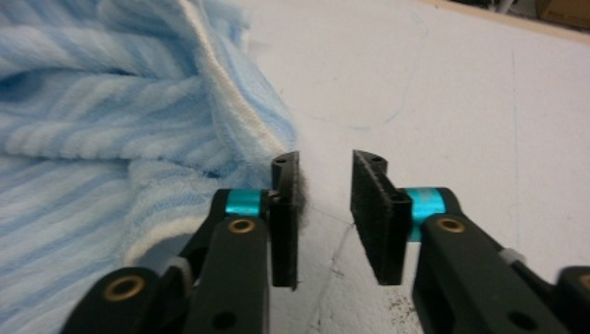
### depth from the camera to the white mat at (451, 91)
Somewhere near 209 millimetres.

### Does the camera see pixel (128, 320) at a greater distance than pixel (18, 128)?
no

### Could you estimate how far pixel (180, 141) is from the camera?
I'd estimate 139 millimetres.

